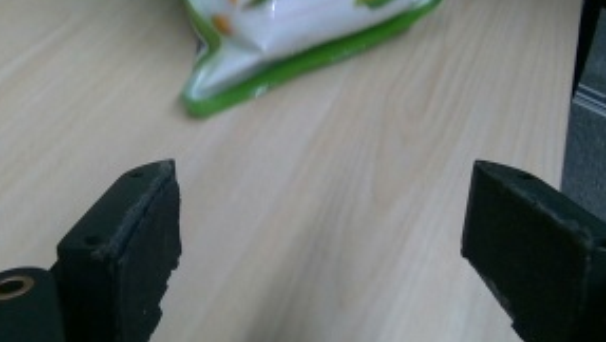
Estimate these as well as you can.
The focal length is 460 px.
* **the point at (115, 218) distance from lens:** 7.5 cm
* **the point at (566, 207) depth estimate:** 7.9 cm
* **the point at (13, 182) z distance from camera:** 15.5 cm
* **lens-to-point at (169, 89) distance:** 19.1 cm
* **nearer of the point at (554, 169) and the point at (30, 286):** the point at (30, 286)
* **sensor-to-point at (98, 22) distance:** 20.4 cm
